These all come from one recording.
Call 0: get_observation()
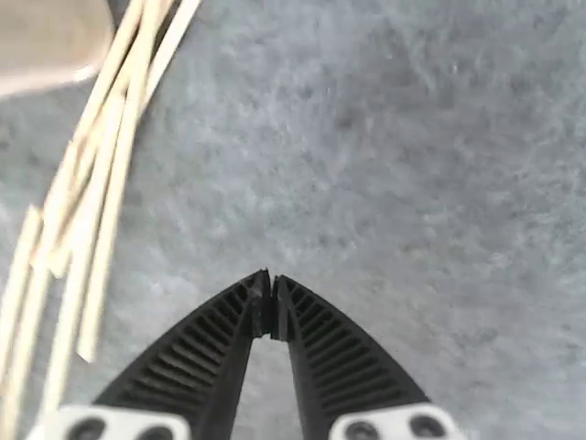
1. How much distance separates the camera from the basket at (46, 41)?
Its depth is about 0.160 m.
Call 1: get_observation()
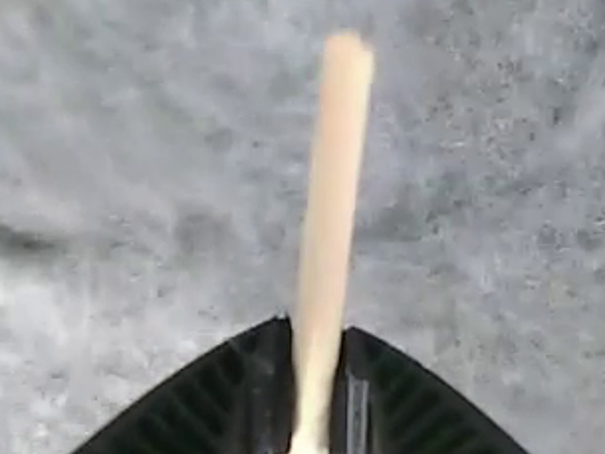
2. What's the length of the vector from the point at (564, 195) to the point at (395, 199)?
approx 0.034 m
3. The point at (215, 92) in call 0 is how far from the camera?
0.177 m from the camera.
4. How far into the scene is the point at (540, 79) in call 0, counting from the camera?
Depth: 0.171 m.
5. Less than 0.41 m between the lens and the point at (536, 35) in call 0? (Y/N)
Y
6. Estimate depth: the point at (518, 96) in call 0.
Close to 0.173 m.
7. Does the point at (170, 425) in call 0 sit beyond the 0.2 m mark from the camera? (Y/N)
N
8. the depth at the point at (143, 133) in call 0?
That's 0.182 m.
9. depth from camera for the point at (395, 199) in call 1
It's 0.181 m away.
